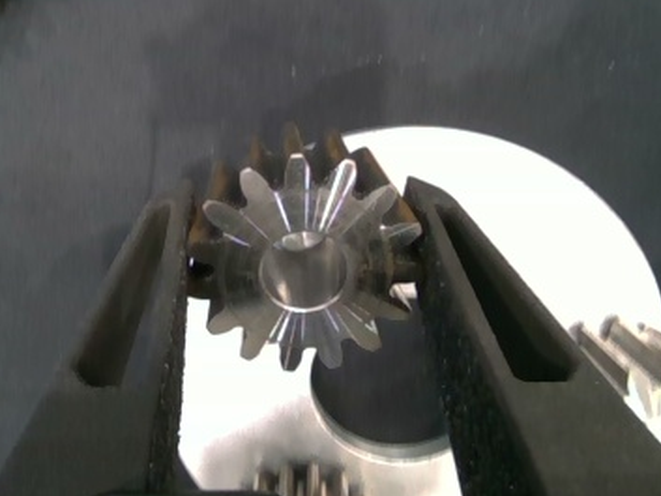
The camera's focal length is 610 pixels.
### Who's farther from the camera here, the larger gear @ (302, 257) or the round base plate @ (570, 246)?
the round base plate

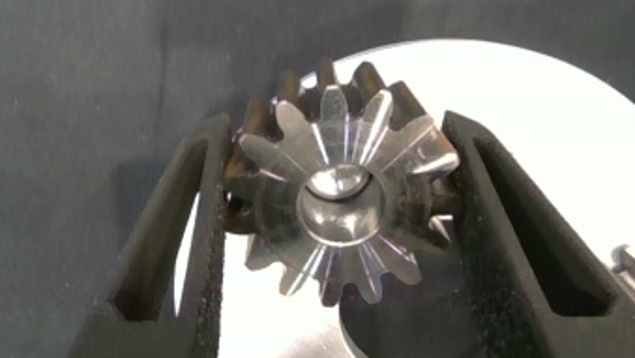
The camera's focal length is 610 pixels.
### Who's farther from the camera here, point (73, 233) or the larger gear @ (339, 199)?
point (73, 233)

